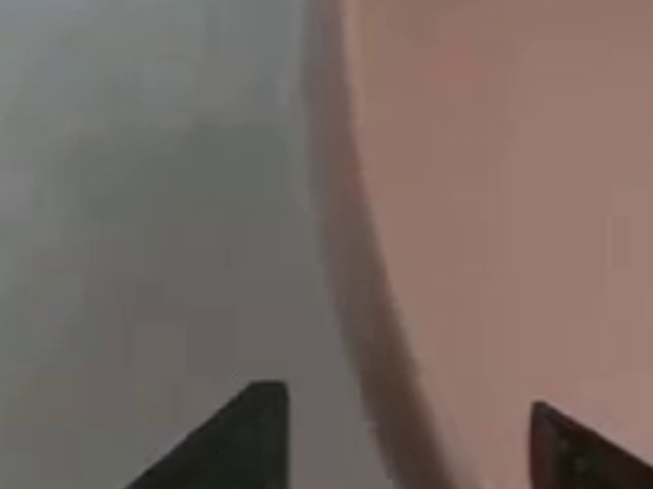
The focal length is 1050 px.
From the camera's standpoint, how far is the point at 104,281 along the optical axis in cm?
21.6

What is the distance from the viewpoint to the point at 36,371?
0.658 ft

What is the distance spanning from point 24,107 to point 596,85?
4.68 inches

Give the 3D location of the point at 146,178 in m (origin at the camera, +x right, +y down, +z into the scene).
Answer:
(-0.040, -0.015, 0.231)

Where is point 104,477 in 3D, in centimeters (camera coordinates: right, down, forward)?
(-4.2, 4.4, 19.9)

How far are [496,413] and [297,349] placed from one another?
0.296 ft

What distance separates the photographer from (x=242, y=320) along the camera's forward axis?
0.748ft

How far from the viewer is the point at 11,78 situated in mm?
225

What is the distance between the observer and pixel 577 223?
0.565 feet

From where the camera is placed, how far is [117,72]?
0.239 metres

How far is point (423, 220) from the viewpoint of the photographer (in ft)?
0.485

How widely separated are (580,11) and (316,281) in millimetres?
89

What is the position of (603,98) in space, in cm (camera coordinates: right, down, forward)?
(4.8, -2.5, 18.3)

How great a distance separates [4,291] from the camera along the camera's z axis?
0.204 meters

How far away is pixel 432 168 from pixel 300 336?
0.090 metres

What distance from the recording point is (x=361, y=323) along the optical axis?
111mm
